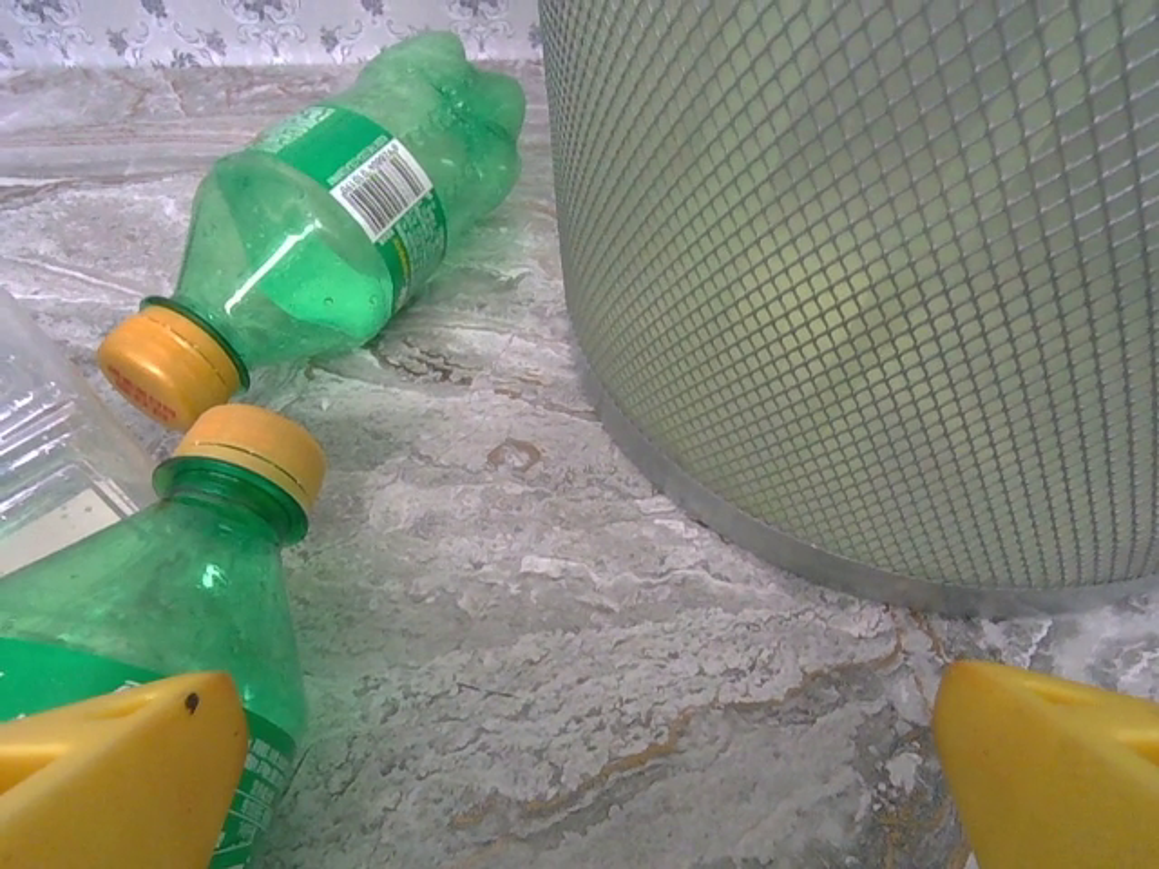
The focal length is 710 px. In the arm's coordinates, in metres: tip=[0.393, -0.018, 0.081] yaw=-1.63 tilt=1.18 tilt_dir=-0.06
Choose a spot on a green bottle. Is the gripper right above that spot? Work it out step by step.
Green bottle: pixel (172, 625)
Going straight down, the gripper lands at: (587, 828)
Gap right in the image ~ -0.062 m
Gap up in the image ~ 0.014 m
Image right, in the arm's axes = (cos(yaw), sin(yaw)) = (cos(-1.63), sin(-1.63)) = (-0.059, -0.998)
Image up, in the arm's axes = (-sin(yaw), cos(yaw)) = (0.998, -0.059)
Move = gap right * image right + gap up * image up = -0.062 * (-0.059, -0.998) + 0.014 * (0.998, -0.059) = (0.018, 0.061) m
Target = tip + move = (0.393, -0.018) + (0.018, 0.061) = (0.411, 0.043) m
Distance to move = sqrt(0.018**2 + 0.061**2) = 0.064 m
Lined up (within 0.02 m)? 0.064 >= 0.02, so no
